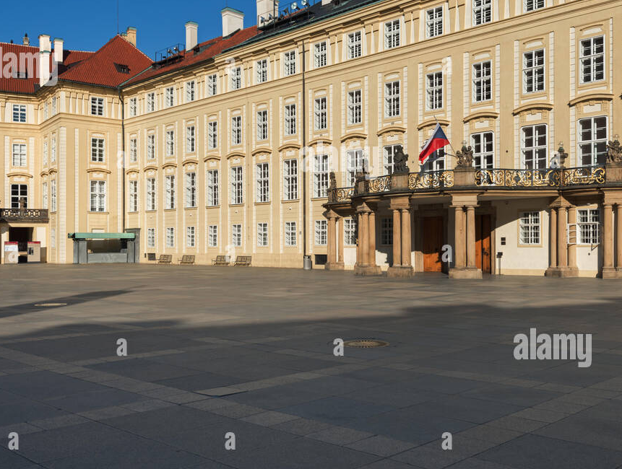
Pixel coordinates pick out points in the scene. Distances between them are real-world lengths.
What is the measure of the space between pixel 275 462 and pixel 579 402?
12.7 feet

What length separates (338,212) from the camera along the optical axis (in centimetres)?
4512

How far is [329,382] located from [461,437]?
293cm

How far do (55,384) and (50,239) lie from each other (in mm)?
58648

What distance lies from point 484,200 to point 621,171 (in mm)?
7394

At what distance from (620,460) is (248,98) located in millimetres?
49303

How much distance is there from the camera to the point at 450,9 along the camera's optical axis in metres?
39.3

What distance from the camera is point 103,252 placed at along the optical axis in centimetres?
6472

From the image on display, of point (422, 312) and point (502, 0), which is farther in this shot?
point (502, 0)

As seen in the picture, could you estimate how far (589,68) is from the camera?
1324 inches

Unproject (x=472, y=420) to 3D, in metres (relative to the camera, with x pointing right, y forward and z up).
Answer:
(1.65, 7.65, -1.89)

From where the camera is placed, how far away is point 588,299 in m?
21.9

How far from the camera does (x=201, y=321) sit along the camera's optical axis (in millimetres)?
16972

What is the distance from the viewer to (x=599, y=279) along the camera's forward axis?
3136 cm

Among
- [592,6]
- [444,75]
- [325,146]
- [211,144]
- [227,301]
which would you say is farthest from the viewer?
[211,144]

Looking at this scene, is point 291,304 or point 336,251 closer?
point 291,304

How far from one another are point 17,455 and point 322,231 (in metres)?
41.1

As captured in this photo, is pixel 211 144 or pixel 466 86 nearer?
pixel 466 86

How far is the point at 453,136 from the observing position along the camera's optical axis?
3948 cm

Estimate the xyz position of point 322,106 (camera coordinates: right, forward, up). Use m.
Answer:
(0.75, 47.94, 8.30)

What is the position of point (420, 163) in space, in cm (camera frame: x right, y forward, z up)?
(608, 4120, 396)

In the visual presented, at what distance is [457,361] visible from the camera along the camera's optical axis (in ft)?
36.7

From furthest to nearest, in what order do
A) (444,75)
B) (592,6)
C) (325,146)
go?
(325,146), (444,75), (592,6)
